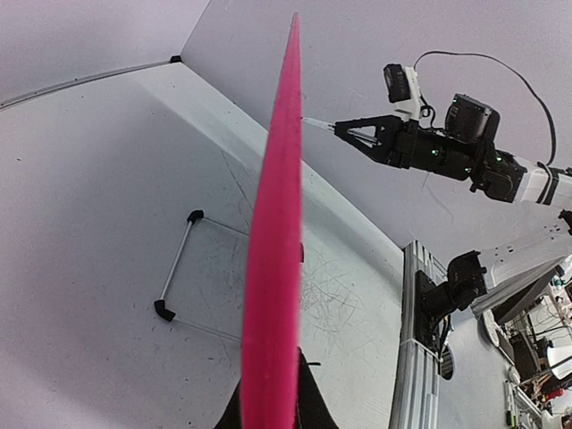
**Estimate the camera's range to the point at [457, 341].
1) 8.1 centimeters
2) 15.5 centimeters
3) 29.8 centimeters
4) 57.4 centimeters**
4

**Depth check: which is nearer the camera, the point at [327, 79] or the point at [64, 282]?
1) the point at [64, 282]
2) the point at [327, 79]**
1

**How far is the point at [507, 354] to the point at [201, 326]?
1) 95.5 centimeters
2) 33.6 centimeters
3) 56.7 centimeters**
1

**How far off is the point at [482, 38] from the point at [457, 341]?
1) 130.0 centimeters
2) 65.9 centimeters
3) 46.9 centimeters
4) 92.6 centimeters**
2

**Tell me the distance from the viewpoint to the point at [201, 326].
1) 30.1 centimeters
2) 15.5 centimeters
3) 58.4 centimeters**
1

